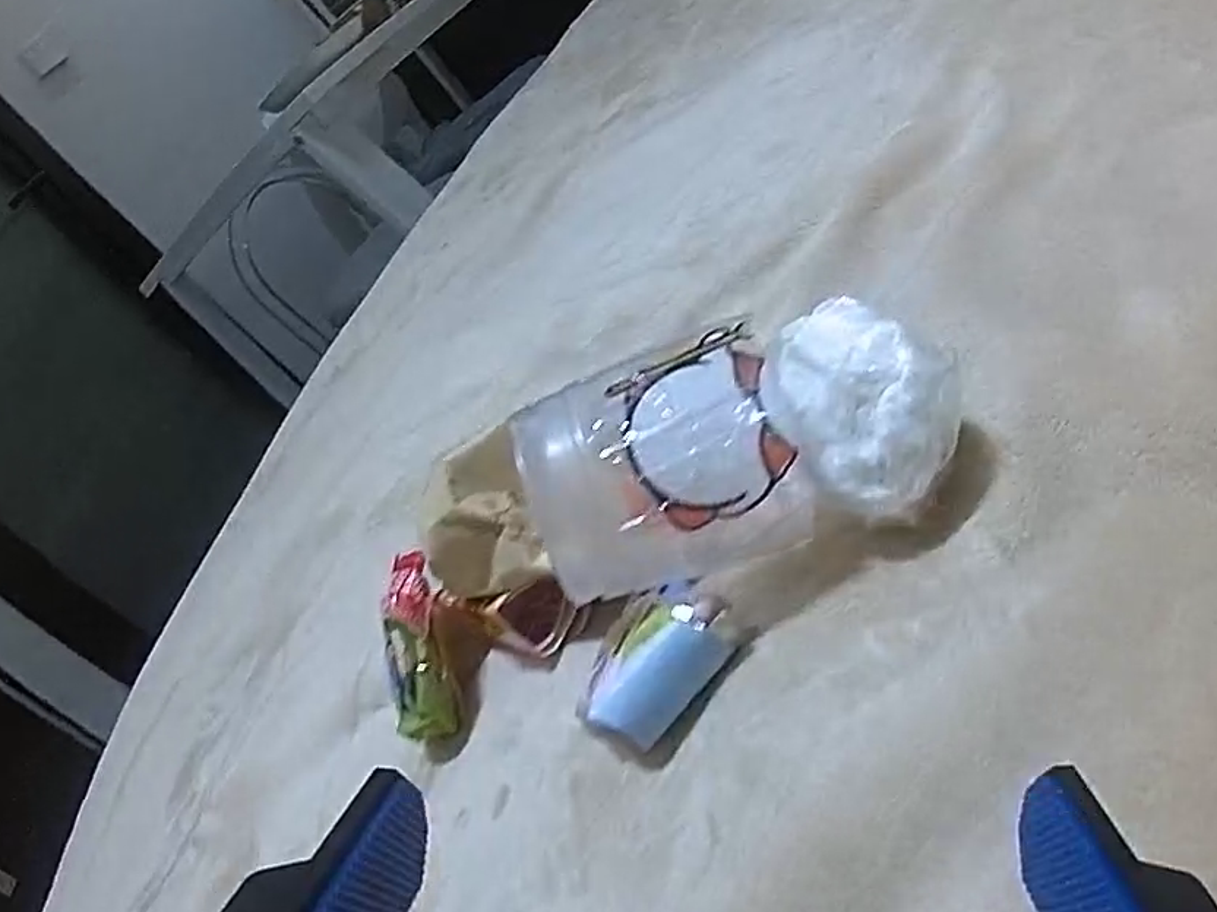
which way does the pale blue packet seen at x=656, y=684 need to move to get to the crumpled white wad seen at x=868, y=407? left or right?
Right.

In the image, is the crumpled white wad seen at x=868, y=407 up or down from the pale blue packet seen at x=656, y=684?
Up.

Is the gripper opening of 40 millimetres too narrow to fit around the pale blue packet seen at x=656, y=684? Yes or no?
No.

